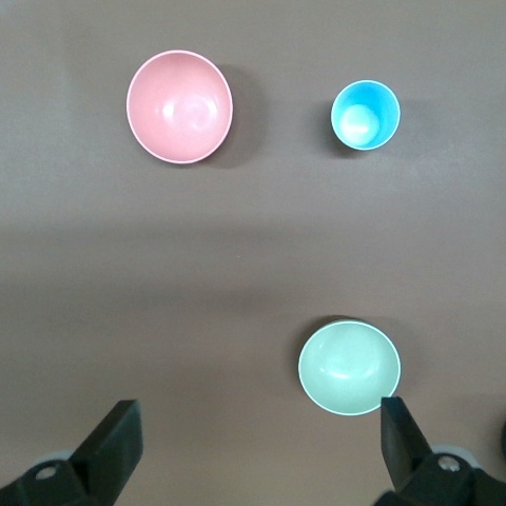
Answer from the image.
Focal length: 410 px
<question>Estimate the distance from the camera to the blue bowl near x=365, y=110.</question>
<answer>The depth is 519 mm.</answer>
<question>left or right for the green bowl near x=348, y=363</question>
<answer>Hmm, right.</answer>
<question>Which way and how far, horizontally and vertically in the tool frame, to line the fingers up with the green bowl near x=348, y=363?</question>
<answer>Move the gripper 100 mm to the right and 146 mm down.</answer>
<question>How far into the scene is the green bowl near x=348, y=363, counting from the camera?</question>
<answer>589 mm, roughly.</answer>
